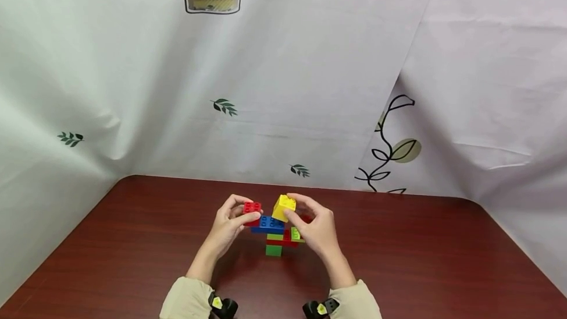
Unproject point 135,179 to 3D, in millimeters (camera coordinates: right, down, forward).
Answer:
(-447, 67, 775)

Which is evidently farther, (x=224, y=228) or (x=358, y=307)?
(x=224, y=228)

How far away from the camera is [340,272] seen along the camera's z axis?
425 millimetres

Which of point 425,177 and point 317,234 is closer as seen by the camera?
point 317,234

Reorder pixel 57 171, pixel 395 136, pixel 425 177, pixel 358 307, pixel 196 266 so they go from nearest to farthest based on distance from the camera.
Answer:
pixel 358 307, pixel 196 266, pixel 57 171, pixel 395 136, pixel 425 177

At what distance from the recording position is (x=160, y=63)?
53.4 cm

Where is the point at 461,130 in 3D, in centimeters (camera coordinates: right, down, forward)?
(37.5, -6.9, 59.6)

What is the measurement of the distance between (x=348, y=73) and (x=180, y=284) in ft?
1.717

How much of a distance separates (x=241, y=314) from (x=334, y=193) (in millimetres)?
423

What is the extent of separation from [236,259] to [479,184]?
1.971 feet

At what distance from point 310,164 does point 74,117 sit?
21.95 inches

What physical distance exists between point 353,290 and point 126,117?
605mm

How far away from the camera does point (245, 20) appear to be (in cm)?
48.8

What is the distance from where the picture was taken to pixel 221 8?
482mm

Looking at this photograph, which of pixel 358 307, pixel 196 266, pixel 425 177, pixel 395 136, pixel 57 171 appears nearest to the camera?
pixel 358 307

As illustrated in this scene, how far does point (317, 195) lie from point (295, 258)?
241 millimetres

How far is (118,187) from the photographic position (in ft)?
2.374

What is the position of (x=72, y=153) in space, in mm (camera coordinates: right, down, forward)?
(-440, -14, 524)

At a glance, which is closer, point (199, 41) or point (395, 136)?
point (199, 41)

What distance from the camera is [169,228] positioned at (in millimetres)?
621

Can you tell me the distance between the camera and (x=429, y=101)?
1.906 feet

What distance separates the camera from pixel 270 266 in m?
0.544

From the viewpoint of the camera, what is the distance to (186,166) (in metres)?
0.722
